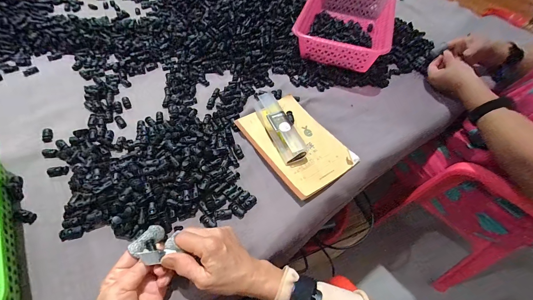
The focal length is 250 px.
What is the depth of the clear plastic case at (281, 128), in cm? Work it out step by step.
Endpoints: (259, 95), (298, 160)
True span ≈ 14.6 cm
Span in pixels = √((298 − 259)² + (160 − 95)²) = 76 px
Depth = focal length × true span / span in pixels = 250 × 14.6 / 76 = 48.0 cm
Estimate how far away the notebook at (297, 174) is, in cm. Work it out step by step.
Endpoints: (253, 112), (320, 190)
True span ≈ 19.8 cm
Span in pixels = √((320 − 253)² + (190 − 112)²) = 103 px
Depth = focal length × true span / span in pixels = 250 × 19.8 / 103 = 48.1 cm
